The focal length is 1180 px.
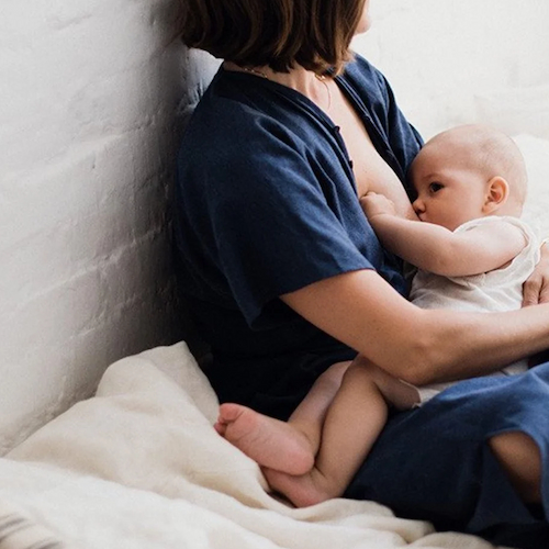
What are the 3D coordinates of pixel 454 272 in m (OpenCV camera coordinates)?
(0.24, 0.00, 1.59)

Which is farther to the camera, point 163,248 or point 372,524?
point 163,248

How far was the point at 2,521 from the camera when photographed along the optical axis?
122cm

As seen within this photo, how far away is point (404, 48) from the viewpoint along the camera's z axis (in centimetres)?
238

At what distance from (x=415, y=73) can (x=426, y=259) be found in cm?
93

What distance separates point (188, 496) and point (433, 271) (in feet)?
1.53

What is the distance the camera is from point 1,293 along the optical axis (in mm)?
1446

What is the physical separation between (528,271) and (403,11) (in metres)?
0.88

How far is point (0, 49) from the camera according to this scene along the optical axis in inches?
54.0

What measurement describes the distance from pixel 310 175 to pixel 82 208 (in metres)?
0.31

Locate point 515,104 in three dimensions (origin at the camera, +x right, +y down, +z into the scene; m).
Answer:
(0.53, -0.37, 2.57)

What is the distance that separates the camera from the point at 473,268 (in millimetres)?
1595

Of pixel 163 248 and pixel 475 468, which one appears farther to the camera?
pixel 163 248

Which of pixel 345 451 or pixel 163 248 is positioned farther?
pixel 163 248

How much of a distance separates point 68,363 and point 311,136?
1.46 feet

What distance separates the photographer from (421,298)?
1.64m

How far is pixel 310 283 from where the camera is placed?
143 cm

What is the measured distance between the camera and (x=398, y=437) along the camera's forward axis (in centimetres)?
145

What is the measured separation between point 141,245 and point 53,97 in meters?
0.29

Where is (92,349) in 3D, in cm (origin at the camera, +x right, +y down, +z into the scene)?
(-25, 10, 163)

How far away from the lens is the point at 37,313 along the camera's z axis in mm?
1513
